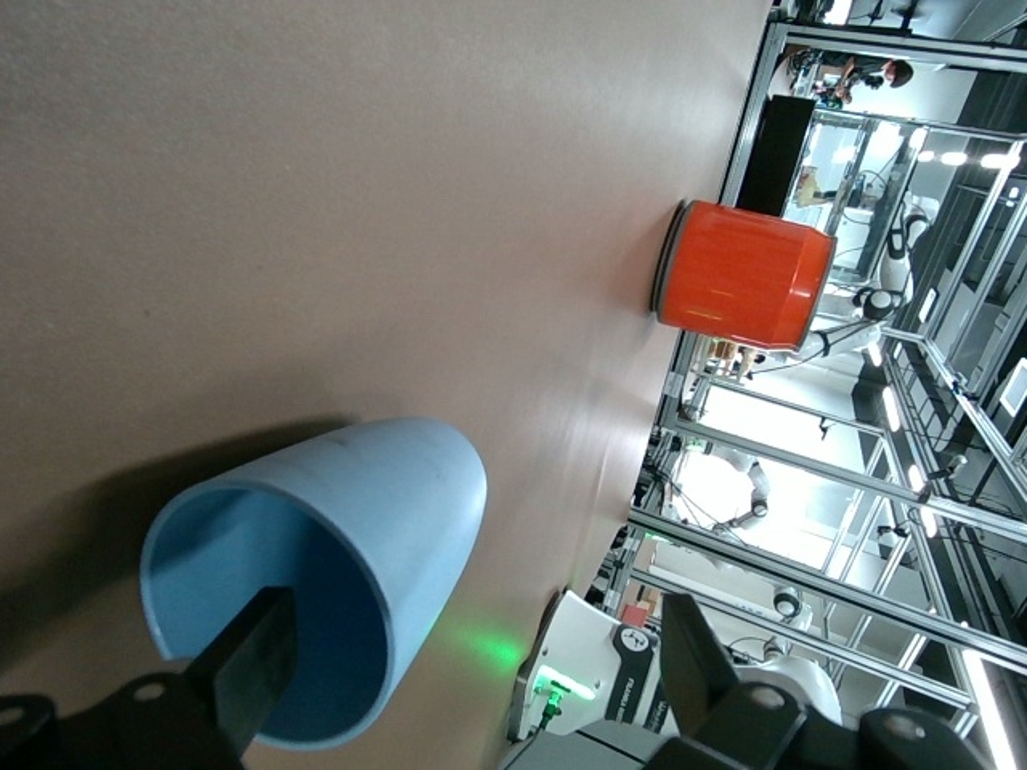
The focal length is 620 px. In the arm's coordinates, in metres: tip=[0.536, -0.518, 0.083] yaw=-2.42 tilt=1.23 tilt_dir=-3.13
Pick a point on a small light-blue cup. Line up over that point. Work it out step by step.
Small light-blue cup: pixel (358, 517)
Where the gripper would land: (417, 599)
Gap right in the image ≈ 0.003 m
Gap up in the image ≈ 0.025 m
Image right, in the arm's axes = (cos(yaw), sin(yaw)) = (cos(-2.42), sin(-2.42)) = (-0.751, -0.661)
Image up, in the arm's axes = (-sin(yaw), cos(yaw)) = (0.661, -0.751)
Move = gap right × image right + gap up × image up = 0.003 × (-0.751, -0.661) + 0.025 × (0.661, -0.751) = (0.014, -0.021) m
Goal = tip + move = (0.536, -0.518) + (0.014, -0.021) = (0.550, -0.539) m
Distance to move = √(0.014² + (-0.021)²) = 0.025 m
Lined up before the move (within 0.02 m)? 0.025 ≥ 0.02, so no
